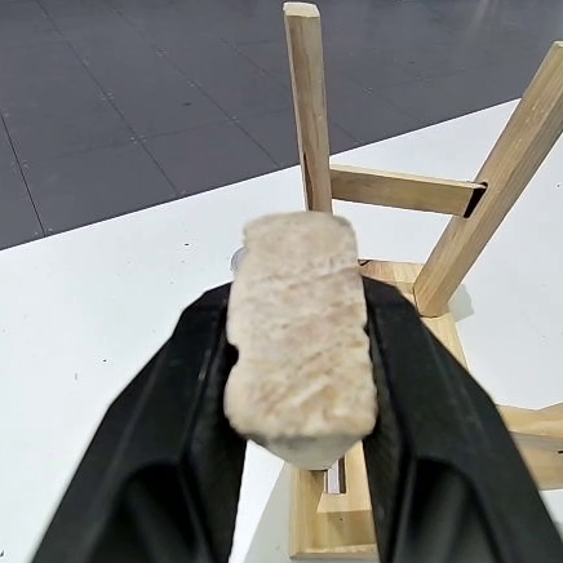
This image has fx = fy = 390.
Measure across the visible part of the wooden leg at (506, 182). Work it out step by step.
Actual span ~ 2.8 cm
Edges: (482, 168), (520, 191)
Apparent span = sqrt((520 - 482)**2 + (191 - 168)**2) = 44 px
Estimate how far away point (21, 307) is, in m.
0.333
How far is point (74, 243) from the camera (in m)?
0.387
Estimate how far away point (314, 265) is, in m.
0.073
